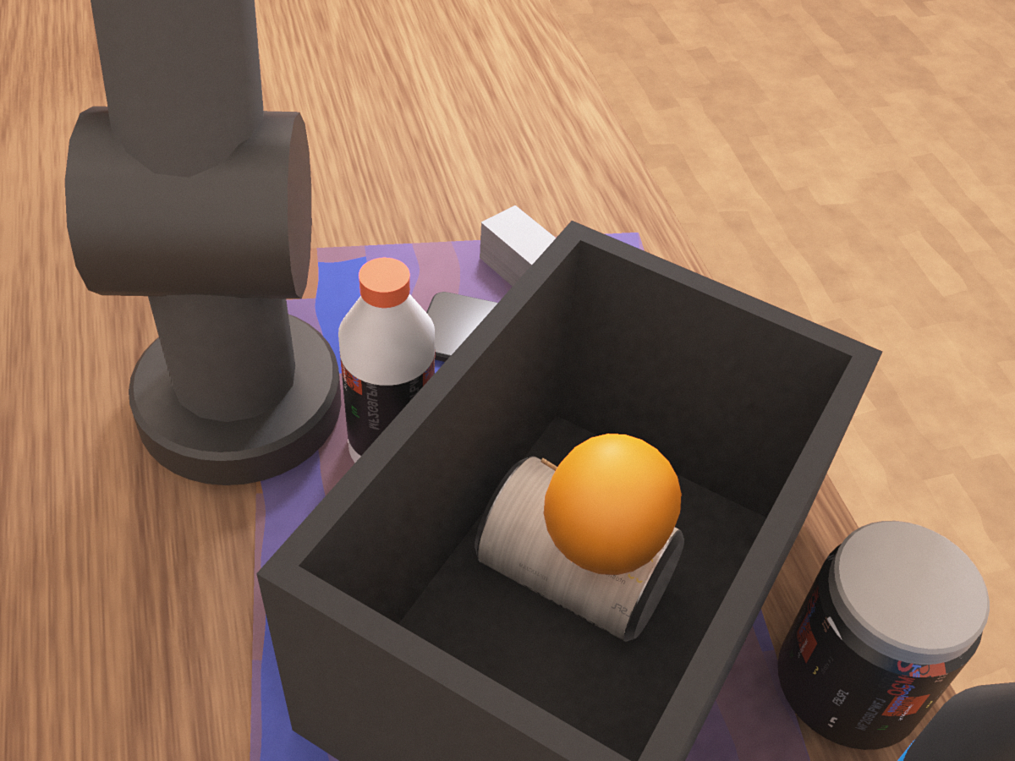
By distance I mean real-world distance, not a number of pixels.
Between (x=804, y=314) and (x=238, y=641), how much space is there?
1.567 meters

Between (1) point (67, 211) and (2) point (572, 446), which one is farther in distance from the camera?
(2) point (572, 446)

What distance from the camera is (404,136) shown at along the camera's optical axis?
100.0 centimetres

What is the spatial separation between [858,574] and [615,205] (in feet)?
1.542

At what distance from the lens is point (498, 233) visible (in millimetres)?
854

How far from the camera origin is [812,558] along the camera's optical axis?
71.4 centimetres

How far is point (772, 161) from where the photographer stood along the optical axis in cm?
232.6

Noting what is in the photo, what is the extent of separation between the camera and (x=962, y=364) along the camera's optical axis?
1951 millimetres

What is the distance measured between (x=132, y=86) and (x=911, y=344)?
5.592 ft

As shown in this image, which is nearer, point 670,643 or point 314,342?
point 670,643

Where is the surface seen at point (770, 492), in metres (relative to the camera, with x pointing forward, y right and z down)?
(0.710, 0.173, 0.074)

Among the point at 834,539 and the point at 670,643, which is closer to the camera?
the point at 670,643

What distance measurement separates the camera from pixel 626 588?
613mm

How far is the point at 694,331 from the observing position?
652 millimetres

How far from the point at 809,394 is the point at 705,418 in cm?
8.0

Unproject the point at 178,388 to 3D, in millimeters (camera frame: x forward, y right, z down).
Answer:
(710, -217, 5)

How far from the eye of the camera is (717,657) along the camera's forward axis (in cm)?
47.3
